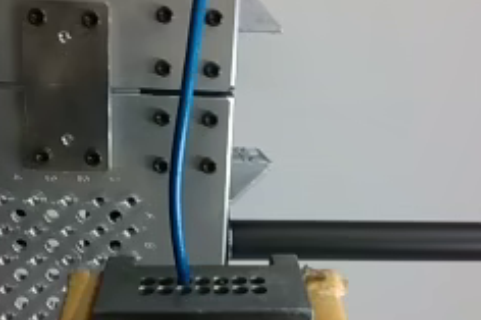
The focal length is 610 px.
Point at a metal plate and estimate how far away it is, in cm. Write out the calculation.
Position in the image: (62, 86)
Edge pixels: (63, 1), (63, 170)
Apparent size = 170 − 1 = 169 px
Actual size ≈ 9.9 cm
Distance = focal length × actual size / apparent size = 610 × 9.9 / 169 = 35.7 cm
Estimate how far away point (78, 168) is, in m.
0.380
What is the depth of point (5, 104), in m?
0.371
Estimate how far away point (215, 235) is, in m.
0.408
